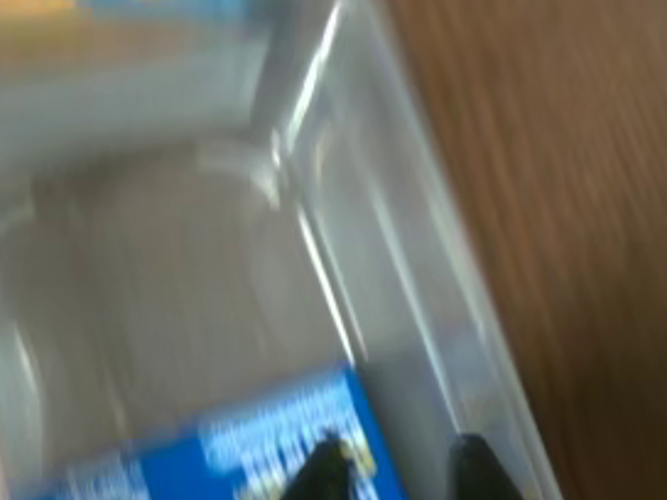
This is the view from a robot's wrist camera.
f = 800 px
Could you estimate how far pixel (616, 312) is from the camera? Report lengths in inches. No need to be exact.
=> Depth: 12 inches.
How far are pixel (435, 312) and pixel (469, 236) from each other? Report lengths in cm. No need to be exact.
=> I'd say 3 centimetres.
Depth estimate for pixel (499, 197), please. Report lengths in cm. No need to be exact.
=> Depth: 30 centimetres.
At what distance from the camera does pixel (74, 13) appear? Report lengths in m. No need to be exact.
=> The camera is 0.24 metres from pixel (74, 13).
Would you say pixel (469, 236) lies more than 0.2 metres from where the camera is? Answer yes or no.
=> Yes.
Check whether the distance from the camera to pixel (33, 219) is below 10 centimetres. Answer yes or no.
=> No.
